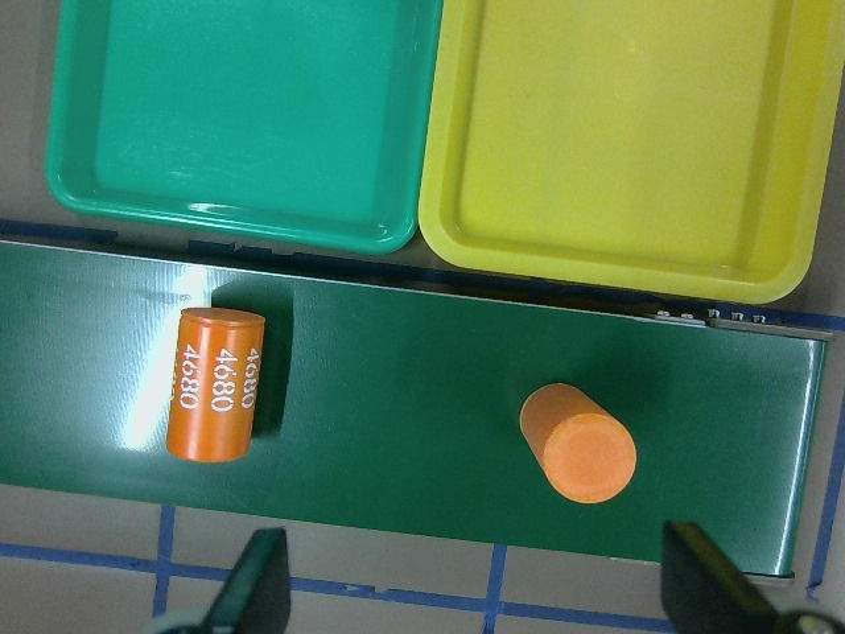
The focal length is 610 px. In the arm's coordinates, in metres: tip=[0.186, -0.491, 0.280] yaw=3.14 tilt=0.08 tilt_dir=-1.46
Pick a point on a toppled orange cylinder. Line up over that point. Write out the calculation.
Toppled orange cylinder: pixel (585, 449)
Going straight down, the gripper lands at: (449, 407)
Error right in the image ≈ 0.066 m
Error up in the image ≈ -0.011 m
Image right, in the arm's axes = (cos(yaw), sin(yaw)) = (cos(3.14), sin(3.14)) = (-1.000, 0.002)
Image up, in the arm's axes = (-sin(yaw), cos(yaw)) = (-0.002, -1.000)
Move = error right × image right + error up × image up = 0.066 × (-1.000, 0.002) + (-0.011) × (-0.002, -1.000) = (-0.066, 0.011) m
Target = tip + move = (0.186, -0.491) + (-0.066, 0.011) = (0.120, -0.480) m
Distance to move = √((-0.066)² + 0.011²) = 0.067 m
Lined up to begin with (within 0.02 m)? 0.067 ≥ 0.02, so no
